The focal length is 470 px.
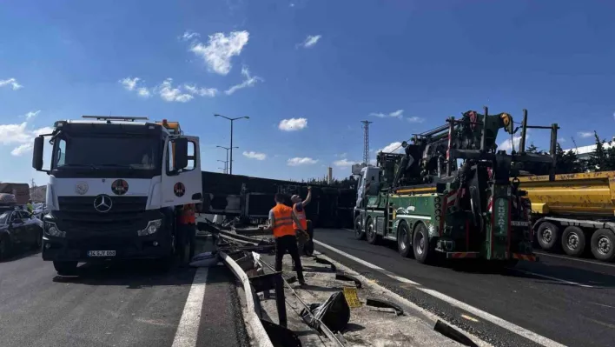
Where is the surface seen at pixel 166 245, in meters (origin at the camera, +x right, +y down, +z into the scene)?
(-2.69, 1.38, 8.91)

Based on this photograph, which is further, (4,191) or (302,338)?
(4,191)

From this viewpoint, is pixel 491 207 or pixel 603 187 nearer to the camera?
pixel 491 207

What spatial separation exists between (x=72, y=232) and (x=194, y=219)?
11.8 feet

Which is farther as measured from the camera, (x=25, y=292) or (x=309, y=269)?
(x=309, y=269)

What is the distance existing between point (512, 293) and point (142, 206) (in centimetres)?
691

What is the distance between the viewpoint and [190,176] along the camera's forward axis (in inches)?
413

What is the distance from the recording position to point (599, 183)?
13.3m

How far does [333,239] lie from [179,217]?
29.5 feet

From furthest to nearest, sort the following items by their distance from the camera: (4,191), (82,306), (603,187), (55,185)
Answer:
(4,191)
(603,187)
(55,185)
(82,306)

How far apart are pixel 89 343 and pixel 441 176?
30.7ft

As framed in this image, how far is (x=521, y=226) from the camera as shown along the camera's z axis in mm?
10438

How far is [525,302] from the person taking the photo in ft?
24.7

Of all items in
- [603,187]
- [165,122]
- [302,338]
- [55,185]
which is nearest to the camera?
[302,338]

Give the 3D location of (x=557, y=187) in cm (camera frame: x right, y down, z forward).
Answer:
(799, 44, 1493)

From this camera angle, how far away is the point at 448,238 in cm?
1082

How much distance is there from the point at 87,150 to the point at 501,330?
7710mm

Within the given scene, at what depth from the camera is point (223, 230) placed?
1800 centimetres

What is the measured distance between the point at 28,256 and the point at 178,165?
21.3 ft

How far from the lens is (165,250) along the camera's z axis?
8891 millimetres

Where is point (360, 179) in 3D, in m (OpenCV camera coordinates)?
(2.18, 0.25, 19.41)

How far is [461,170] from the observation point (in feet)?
36.7

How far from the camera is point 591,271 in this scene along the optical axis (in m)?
11.2
